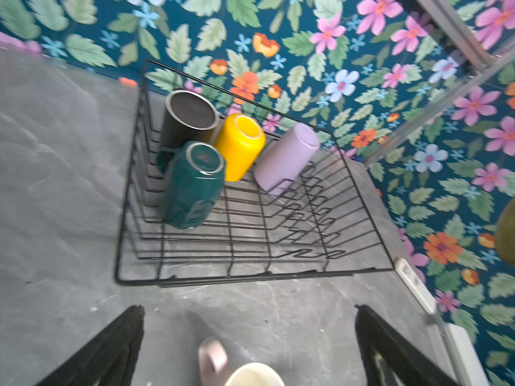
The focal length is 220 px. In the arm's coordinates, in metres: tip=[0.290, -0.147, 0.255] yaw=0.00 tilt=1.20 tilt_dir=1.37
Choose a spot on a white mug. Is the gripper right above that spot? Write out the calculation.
White mug: at (255, 374)
Spot straight below the gripper: (153, 361)
Offset right in the image ≈ 0.092 m
Offset up in the image ≈ -0.013 m
Image right, in the arm's axes = (cos(yaw), sin(yaw)) = (cos(0.00), sin(0.00)) = (1.000, 0.000)
Image up, in the arm's axes = (-sin(yaw), cos(yaw)) = (0.000, 1.000)
Move = offset right × image right + offset up × image up = 0.092 × (1.000, 0.000) + (-0.013) × (0.000, 1.000) = (0.092, -0.013) m
Target = tip + move = (0.290, -0.147) + (0.092, -0.013) = (0.382, -0.160) m
Length of the move = √(0.092² + (-0.013)²) = 0.093 m
Lined up (within 0.02 m)? 0.093 ≥ 0.02, so no
